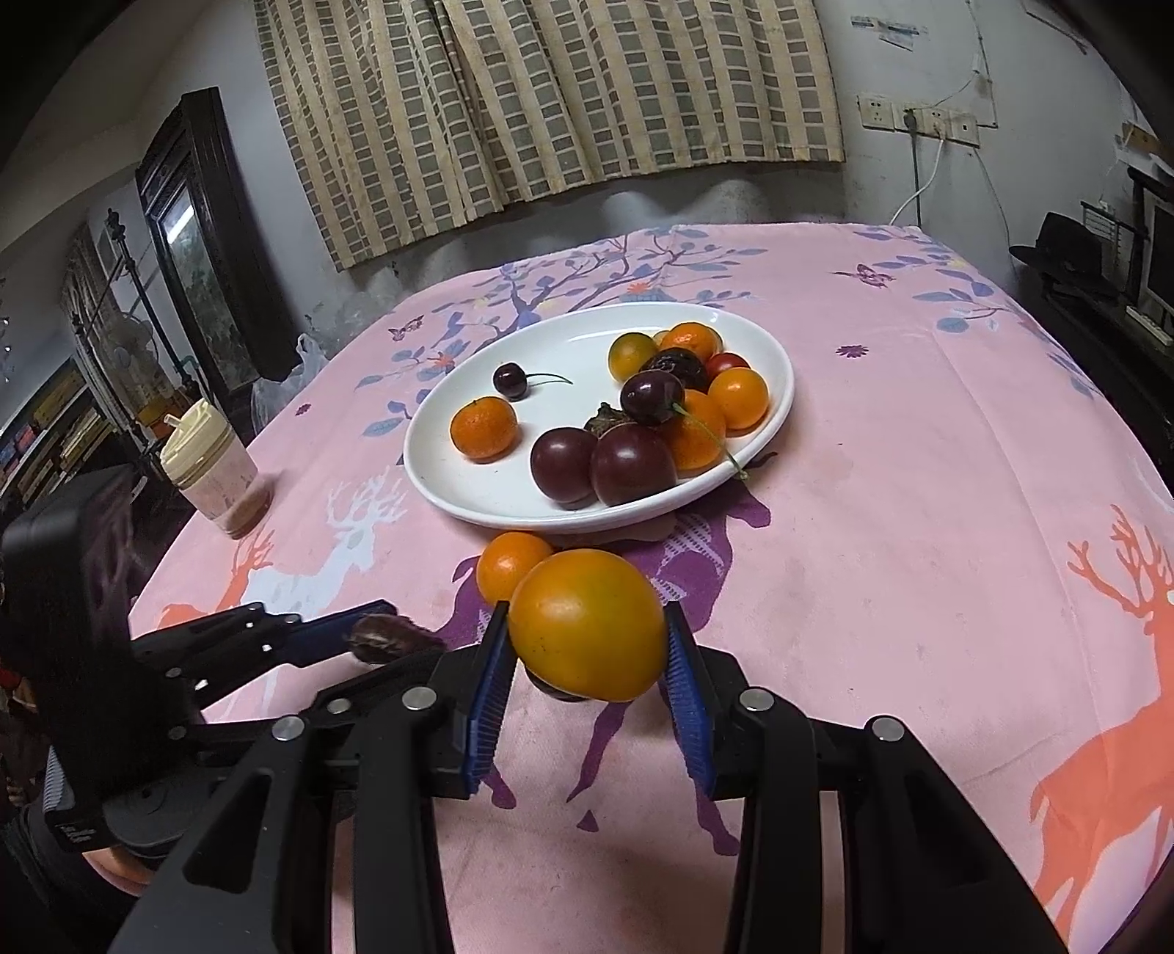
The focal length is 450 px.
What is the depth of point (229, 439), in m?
0.32
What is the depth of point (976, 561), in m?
0.15
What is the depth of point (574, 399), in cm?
32.2
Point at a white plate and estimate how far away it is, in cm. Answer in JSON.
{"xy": [499, 494], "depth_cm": 26.4}
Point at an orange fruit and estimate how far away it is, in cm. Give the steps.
Location: (483, 428)
Edge pixels: (456, 447), (513, 410)
Span in pixels = √((513 - 456)² + (447 - 410)²) = 68 px
True span ≈ 4.4 cm
Depth = focal length × true span / span in pixels = 450 × 4.4 / 68 = 29.1 cm
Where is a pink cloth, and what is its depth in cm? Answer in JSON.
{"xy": [907, 564], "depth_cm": 16.4}
